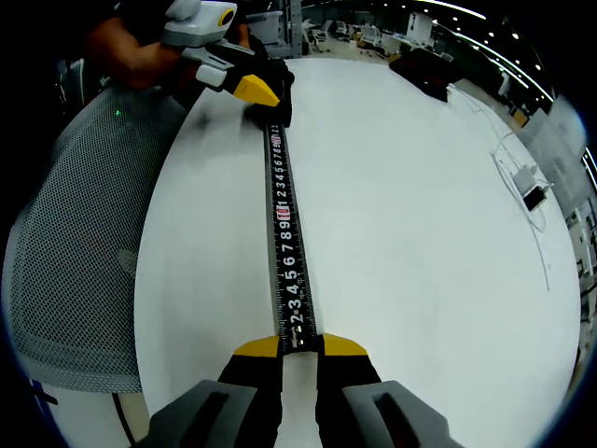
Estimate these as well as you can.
So how far away from us is the point at x=375, y=191 in this picture? A rough figure will do.
=> Looks like 17cm.
Estimate how far from the lens the point at x=403, y=143 is. A rough figure will do.
=> That's 19cm.
Is the point at x=330, y=248 further away from the camera than the point at x=411, y=105?
=> no
